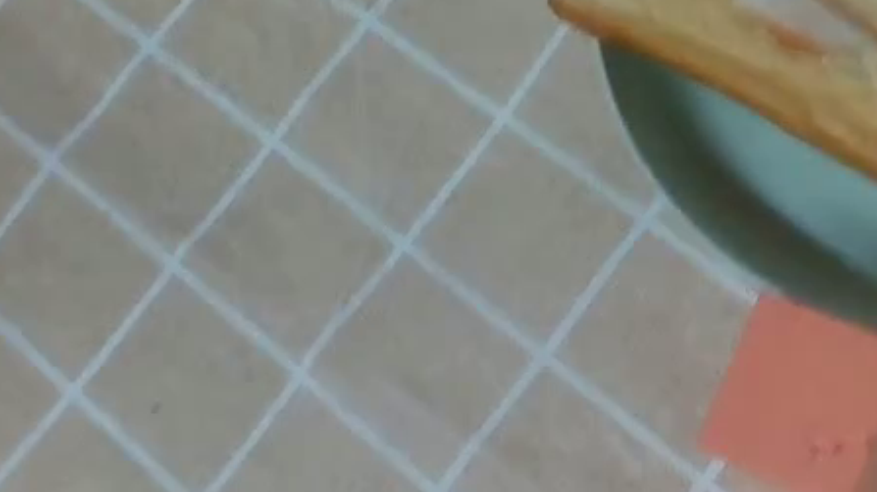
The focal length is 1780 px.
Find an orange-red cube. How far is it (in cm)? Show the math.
Position in the image: (813, 424)
Edges: (785, 488), (854, 326)
Size in the image = √((854 - 785)² + (488 - 326)²) = 176 px
Real size ≈ 3.5 cm
Depth = focal length · real size / size in the image = 1780 · 3.5 / 176 = 35.4 cm
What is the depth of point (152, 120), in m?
0.466
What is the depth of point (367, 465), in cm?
41.8
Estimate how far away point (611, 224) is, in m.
0.421
